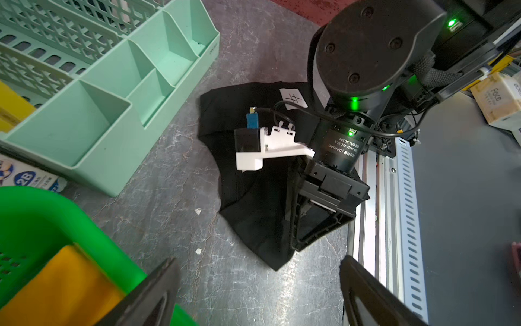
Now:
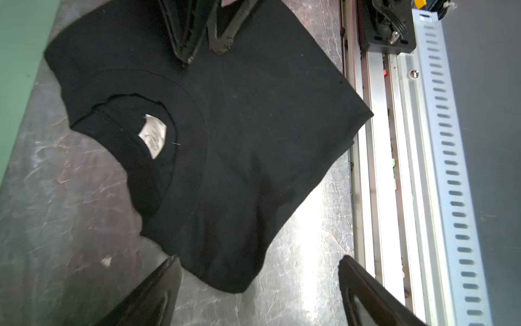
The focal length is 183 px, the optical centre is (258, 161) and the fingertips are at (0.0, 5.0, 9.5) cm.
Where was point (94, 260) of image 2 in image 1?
[191, 208]
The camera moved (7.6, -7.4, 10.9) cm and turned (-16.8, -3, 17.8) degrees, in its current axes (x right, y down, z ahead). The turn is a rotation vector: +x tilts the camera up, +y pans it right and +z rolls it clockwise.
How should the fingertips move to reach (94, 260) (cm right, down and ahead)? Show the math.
Same point in image 1: (191, 208)
Lens distortion: small
Corrected for the turn = (191, 208) rotated by (16.8, 3, -17.8) degrees = (213, 169)
Parallax in x = 213 − 94 = 119 px
Pixels from centre = 213 − 258 = -45 px
Depth = (focal length × move right − pixels from centre × move ahead) / parallax = (183 × 7.6 − (-45) × 10.9) / 119 = (1390.8 − (-490.5)) / 119 = 1881.3 / 119 = 15.8 cm
Right of the camera ≈ -14.3 cm
Down from the camera ≈ 8.1 cm
Offset = (right, down, depth) − fingertips = (-14.3, 8.1, 15.8) − (0.0, 5.0, 9.5) = (-14.3, 3.1, 6.3) cm
If I closed now, would that point be between the fingertips? no
